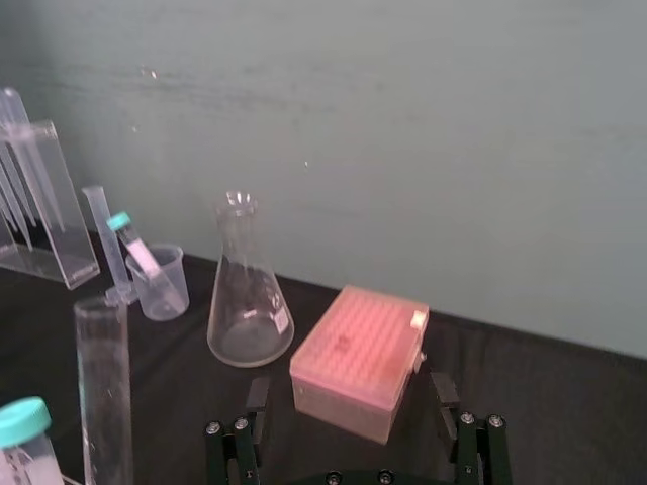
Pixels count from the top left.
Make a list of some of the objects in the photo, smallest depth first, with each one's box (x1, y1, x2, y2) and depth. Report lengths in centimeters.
1. bottle with teal cap: [0, 397, 64, 485]; 18.3 cm
2. pink pipette tip box: [290, 286, 429, 444]; 30.3 cm
3. glass erlenmeyer flask: [207, 191, 294, 367]; 36.4 cm
4. clear pipette: [0, 88, 65, 231]; 40.6 cm
5. clear plastic beaker: [125, 245, 189, 321]; 42.6 cm
6. clear acrylic pipette stand: [0, 88, 100, 289]; 43.0 cm
7. clear pipette: [82, 186, 137, 304]; 47.1 cm

